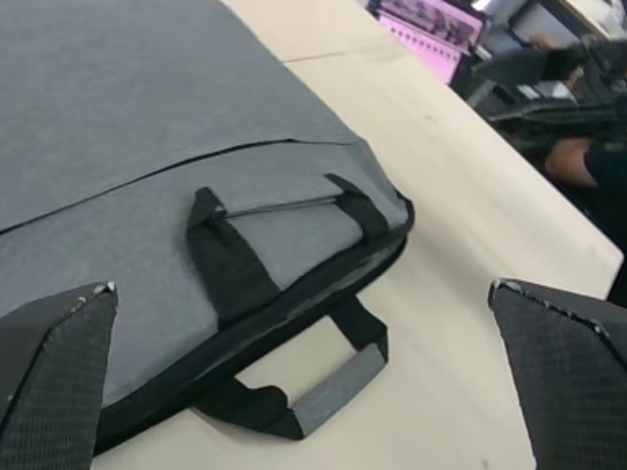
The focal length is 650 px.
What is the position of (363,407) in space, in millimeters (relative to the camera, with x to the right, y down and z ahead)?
(28, 103, 385)

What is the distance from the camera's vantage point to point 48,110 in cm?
32.4

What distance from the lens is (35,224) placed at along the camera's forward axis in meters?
0.27

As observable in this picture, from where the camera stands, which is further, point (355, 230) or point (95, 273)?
point (355, 230)

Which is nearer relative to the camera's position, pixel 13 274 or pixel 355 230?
pixel 13 274

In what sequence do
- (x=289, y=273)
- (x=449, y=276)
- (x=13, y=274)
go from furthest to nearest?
1. (x=449, y=276)
2. (x=289, y=273)
3. (x=13, y=274)

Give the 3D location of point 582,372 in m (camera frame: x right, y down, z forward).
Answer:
(0.032, 0.017, 0.080)

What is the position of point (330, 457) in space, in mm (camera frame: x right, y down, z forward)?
(8, 121, 347)

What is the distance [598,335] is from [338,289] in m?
0.31

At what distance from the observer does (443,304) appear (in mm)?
504

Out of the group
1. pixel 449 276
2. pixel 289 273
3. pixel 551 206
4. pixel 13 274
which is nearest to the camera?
pixel 13 274

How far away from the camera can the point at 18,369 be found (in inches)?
2.59

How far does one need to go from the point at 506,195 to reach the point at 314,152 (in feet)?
1.16

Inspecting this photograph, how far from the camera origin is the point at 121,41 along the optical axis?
413mm

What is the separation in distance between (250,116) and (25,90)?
0.500ft

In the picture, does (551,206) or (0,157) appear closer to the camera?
(0,157)

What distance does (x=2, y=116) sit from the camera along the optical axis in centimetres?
30.3

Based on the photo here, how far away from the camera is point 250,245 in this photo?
33.5 cm

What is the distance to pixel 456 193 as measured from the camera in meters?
0.65

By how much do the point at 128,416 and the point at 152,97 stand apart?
0.679 feet

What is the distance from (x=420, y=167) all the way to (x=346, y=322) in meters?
0.27

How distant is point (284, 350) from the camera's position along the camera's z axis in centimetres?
37.4

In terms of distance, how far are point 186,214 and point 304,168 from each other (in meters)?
0.12
